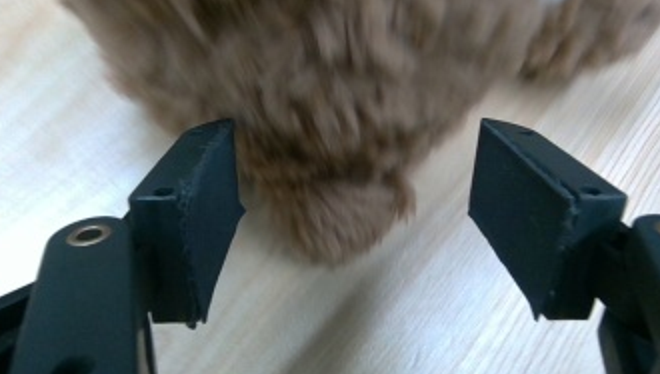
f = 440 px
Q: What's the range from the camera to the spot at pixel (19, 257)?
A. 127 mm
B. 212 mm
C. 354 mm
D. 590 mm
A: A
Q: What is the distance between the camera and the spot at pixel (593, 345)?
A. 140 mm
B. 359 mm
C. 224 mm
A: A
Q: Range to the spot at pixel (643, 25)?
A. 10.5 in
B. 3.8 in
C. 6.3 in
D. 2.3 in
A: C
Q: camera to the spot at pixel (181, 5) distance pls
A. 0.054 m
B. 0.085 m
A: B
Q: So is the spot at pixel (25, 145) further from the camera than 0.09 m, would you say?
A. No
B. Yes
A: B
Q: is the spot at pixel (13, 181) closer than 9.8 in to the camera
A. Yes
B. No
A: A
